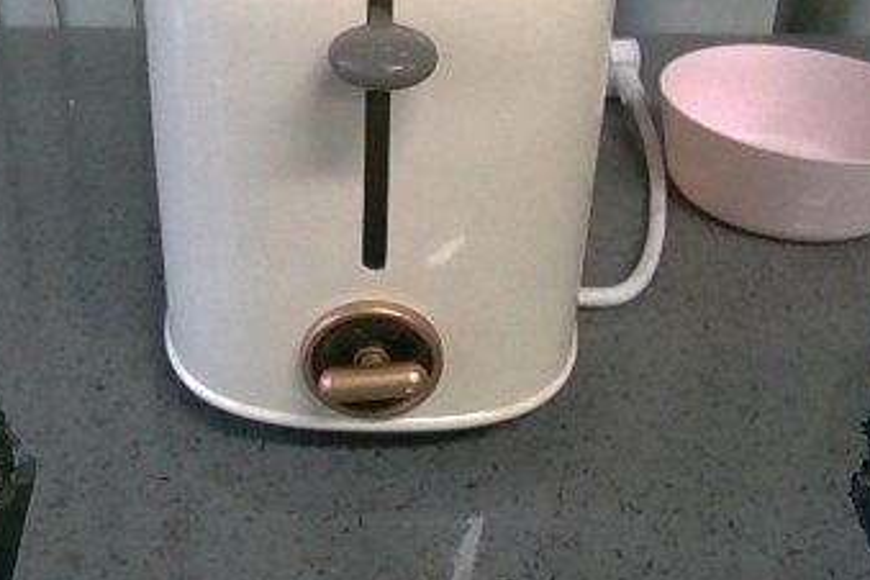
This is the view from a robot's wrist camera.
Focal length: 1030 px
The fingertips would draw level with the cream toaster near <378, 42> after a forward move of 0.137 m.
